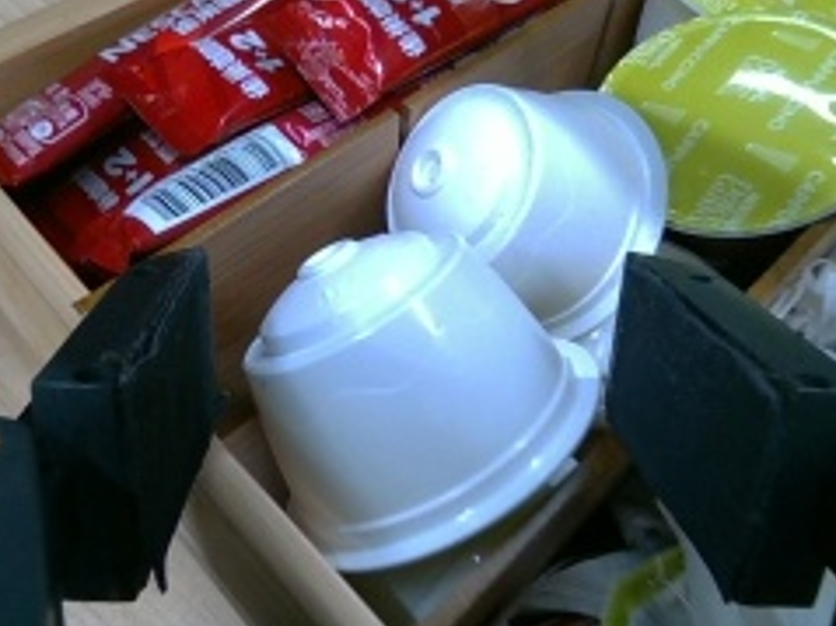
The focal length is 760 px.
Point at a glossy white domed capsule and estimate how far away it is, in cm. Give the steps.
Location: (418, 389)
Endpoints: (306, 266), (507, 517)
Span in pixels = √((507 − 306)² + (517 − 266)²) = 322 px
Actual span ≈ 3.9 cm
Distance from the camera = focal length × actual span / span in pixels = 760 × 3.9 / 322 = 9.2 cm
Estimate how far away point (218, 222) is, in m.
0.130
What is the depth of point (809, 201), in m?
0.129
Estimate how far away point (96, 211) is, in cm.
16.7
